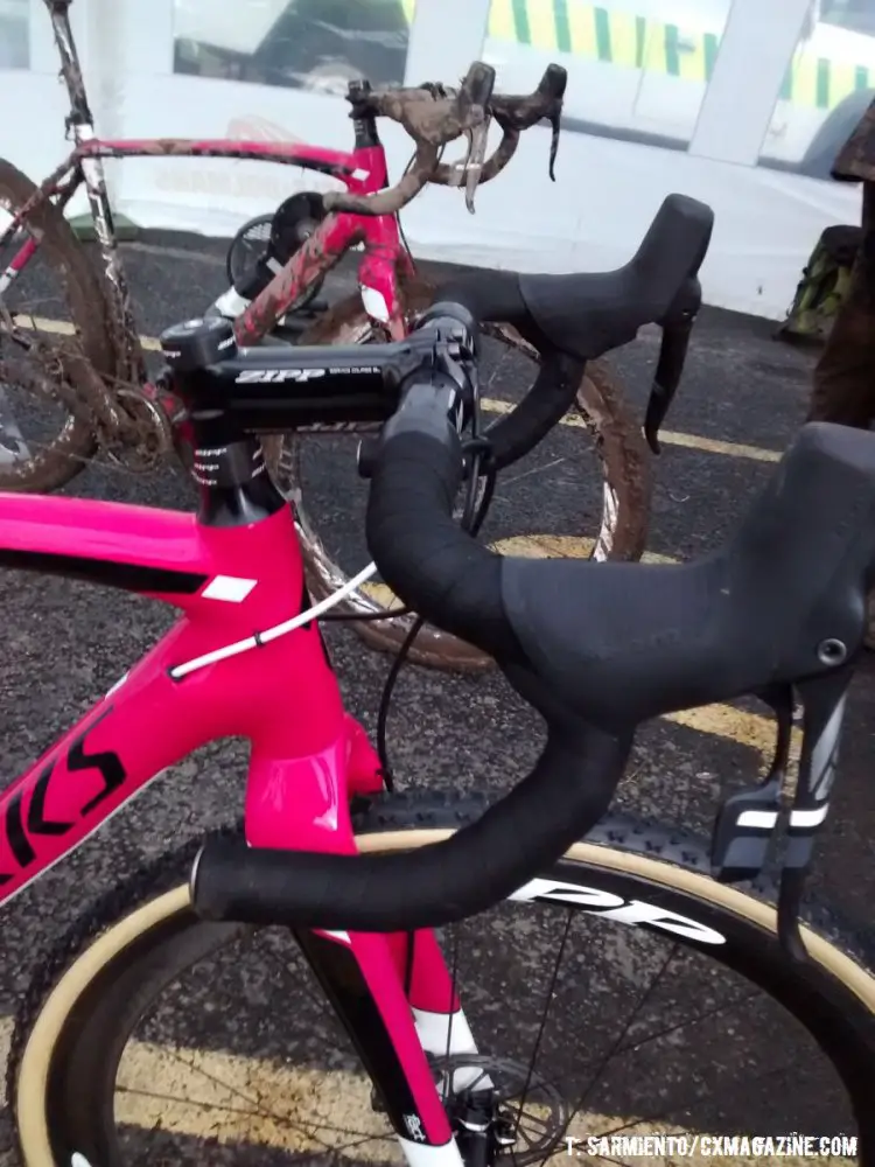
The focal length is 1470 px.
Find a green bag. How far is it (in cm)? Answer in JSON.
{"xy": [821, 286], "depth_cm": 440.9}
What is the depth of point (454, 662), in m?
2.48
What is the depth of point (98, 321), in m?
2.60
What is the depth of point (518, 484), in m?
3.12
